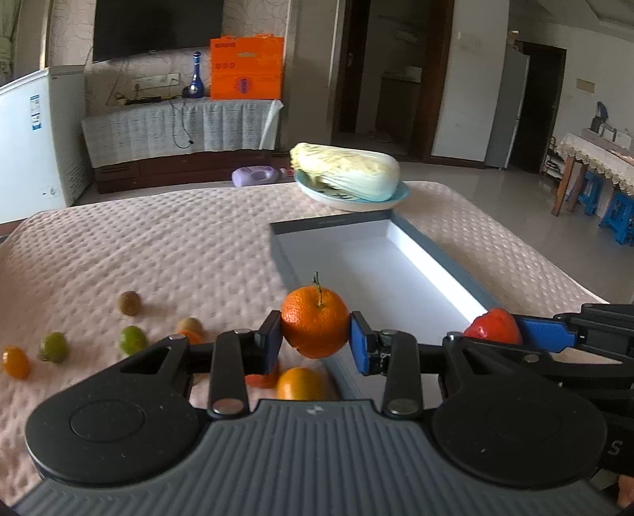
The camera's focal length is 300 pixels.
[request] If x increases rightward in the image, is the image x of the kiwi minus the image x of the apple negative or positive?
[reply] negative
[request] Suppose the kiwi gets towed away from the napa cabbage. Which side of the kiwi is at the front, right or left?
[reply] left
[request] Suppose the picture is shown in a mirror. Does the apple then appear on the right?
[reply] no
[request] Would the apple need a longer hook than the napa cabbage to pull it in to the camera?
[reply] no
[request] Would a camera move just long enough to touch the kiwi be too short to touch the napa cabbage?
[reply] yes
